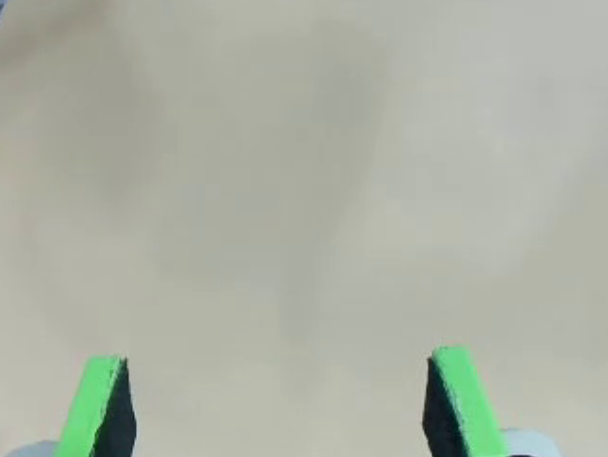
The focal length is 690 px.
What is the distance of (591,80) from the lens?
1.786ft

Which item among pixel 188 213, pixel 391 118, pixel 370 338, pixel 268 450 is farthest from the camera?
pixel 391 118

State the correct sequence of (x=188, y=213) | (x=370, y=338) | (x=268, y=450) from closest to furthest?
(x=268, y=450) → (x=370, y=338) → (x=188, y=213)

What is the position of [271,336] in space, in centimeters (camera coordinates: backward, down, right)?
(-44.2, 7.0, -2.1)

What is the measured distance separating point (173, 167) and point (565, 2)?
1.273 ft

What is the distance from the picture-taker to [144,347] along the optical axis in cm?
43.5

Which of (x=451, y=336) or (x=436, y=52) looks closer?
(x=451, y=336)

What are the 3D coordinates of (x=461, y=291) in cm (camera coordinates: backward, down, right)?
(-46.0, 4.3, 10.7)

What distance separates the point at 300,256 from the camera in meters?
0.47

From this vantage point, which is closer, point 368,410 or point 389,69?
point 368,410

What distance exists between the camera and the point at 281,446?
0.41 metres

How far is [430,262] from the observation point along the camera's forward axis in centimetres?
46.8

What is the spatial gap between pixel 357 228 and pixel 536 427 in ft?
0.60

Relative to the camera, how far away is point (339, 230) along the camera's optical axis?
1.565 feet

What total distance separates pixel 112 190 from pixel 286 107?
14.6 centimetres

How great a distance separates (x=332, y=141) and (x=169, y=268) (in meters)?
0.15

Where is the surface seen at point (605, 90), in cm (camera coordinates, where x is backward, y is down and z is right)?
(-54.1, -11.5, 25.8)

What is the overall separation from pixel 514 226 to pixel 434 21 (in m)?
0.20

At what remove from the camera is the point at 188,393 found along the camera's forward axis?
42.4 cm

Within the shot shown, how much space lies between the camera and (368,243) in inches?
18.62

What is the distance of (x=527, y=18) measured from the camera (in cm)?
57.3

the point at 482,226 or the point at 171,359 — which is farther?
the point at 482,226

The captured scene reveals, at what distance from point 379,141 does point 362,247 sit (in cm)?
8.8
